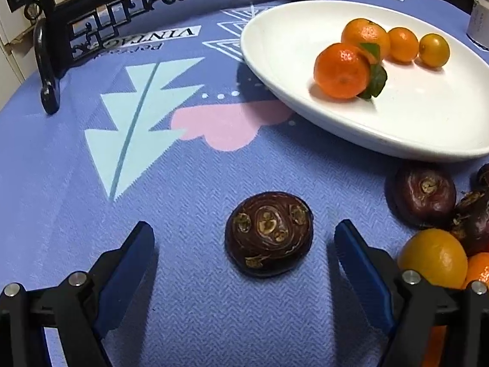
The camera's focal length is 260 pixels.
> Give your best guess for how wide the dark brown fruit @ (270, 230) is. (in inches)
1.5 inches.
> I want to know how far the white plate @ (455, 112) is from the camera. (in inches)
6.8 inches.
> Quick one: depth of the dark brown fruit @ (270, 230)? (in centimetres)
10.7 centimetres.
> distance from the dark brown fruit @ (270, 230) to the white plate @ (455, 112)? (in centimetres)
19.3 centimetres.
